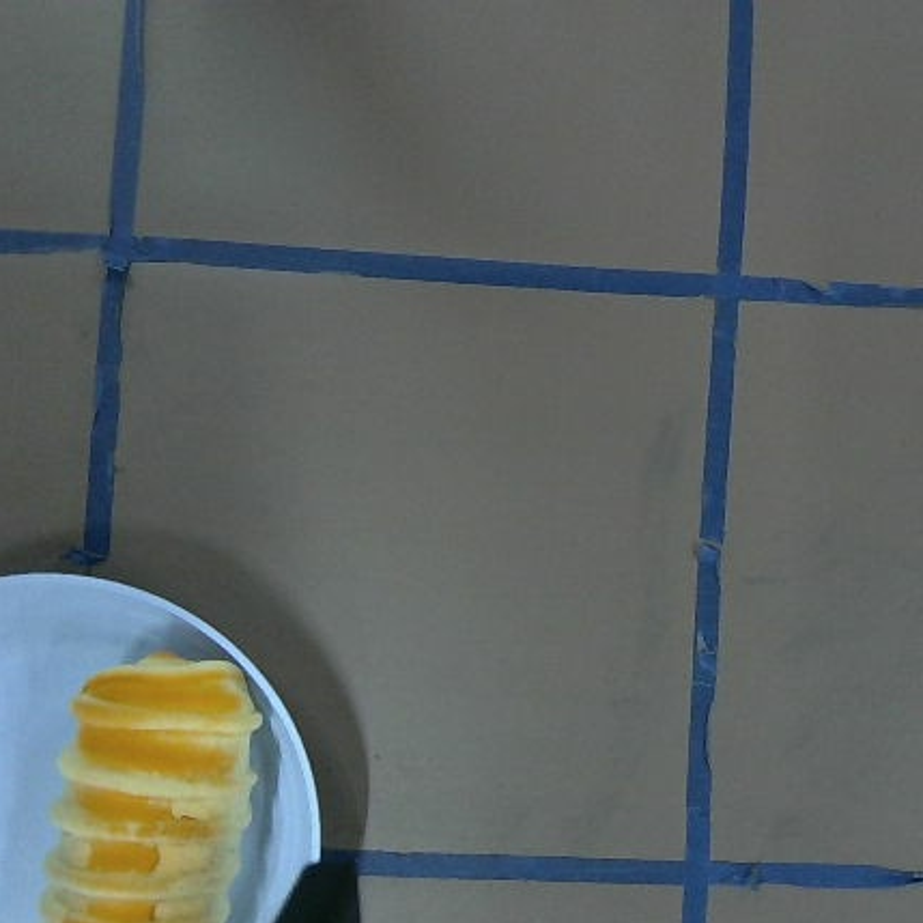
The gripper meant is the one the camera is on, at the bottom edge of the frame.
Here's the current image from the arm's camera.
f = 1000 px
Input: In the gripper's own frame, what's the up/down move from the current aim to the bread located at column 138, row 883? Use a full sentence.
Output: In the tool frame, the up-or-down offset from the tool line to the bread located at column 138, row 883 is 0.085 m down.
Input: I need to center on the bread located at column 138, row 883. Shift left or right? Use a full sentence.
Output: In this image, the bread located at column 138, row 883 sits on the gripper's left.
Input: gripper pushed 0.2 m where it points... still short of the bread located at column 138, row 883? Return a boolean.
Output: False
